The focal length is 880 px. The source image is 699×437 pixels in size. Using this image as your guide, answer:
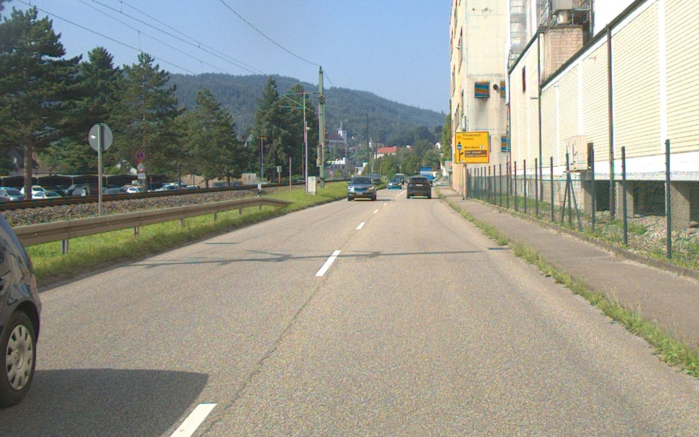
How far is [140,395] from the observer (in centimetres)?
641

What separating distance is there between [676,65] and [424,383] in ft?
39.2

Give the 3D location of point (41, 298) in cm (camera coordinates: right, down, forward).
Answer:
(-216, 53, 641)

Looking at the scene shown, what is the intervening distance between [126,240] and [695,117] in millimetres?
12033

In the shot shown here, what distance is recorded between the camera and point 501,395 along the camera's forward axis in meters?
6.27

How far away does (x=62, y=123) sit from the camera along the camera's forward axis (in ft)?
191

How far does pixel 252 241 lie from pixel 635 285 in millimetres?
11812

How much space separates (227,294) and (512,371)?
573 cm

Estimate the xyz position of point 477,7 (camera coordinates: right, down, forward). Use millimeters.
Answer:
(9190, -14438, 62118)

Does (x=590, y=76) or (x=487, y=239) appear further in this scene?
(x=590, y=76)

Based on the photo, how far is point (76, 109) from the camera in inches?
2478

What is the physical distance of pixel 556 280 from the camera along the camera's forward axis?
1305 centimetres

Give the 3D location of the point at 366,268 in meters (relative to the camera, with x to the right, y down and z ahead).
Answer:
(0.30, 0.81, 15.23)

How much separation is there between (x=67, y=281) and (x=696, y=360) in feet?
16.3

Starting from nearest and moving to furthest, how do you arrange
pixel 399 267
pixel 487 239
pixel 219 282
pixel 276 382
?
pixel 276 382 < pixel 219 282 < pixel 399 267 < pixel 487 239

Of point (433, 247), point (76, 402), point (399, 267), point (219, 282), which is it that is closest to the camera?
point (76, 402)

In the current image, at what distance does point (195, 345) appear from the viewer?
8.40m

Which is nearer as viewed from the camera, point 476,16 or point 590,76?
point 590,76

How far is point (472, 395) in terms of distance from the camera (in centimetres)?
630

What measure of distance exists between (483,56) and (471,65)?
1.08 meters

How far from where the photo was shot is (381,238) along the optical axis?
2244 centimetres

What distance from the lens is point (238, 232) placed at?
83.0ft

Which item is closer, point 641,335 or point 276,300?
point 641,335
